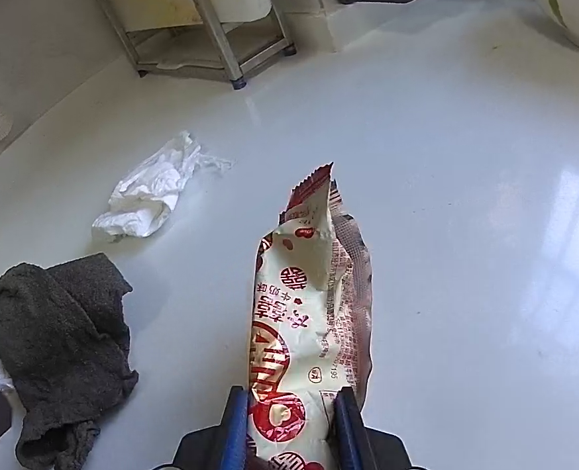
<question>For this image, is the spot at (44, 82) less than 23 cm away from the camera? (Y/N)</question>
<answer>N</answer>
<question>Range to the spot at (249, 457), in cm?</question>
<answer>9.8 cm</answer>
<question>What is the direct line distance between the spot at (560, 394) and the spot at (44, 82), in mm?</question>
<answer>568 mm</answer>
